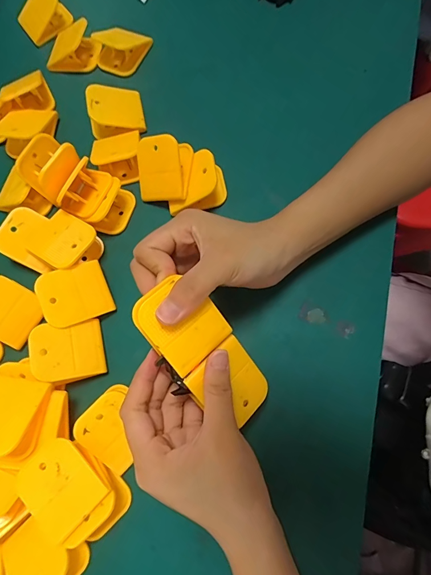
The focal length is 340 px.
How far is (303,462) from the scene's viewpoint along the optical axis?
0.870 feet

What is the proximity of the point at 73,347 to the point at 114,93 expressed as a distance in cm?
25.4

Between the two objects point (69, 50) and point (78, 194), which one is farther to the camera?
point (69, 50)

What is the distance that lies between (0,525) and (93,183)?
27.9cm

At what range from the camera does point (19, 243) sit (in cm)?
30.3

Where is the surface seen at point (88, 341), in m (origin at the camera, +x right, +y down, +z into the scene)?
(-0.107, 0.046, 0.287)

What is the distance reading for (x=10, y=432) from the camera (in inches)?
9.18

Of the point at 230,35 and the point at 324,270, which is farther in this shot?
the point at 230,35

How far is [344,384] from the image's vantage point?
0.903 feet

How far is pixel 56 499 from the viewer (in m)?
0.235

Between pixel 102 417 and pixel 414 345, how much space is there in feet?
1.193

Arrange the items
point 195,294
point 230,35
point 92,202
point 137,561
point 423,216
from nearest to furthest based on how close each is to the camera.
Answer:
point 195,294
point 137,561
point 92,202
point 230,35
point 423,216

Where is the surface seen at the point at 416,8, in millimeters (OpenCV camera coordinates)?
(218, -302, 371)

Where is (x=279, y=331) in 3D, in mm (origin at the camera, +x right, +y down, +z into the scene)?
(54, 37, 290)

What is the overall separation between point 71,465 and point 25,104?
1.199 ft

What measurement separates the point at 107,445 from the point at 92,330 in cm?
9.3

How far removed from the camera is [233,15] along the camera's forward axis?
0.427 m

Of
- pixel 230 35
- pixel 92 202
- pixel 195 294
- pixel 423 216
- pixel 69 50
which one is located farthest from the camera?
pixel 423 216

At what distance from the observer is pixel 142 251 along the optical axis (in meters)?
0.234

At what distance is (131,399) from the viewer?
22.3 cm

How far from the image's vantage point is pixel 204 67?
513 millimetres

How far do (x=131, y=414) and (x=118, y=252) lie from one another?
15.9 cm

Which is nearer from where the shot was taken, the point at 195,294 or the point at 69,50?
the point at 195,294
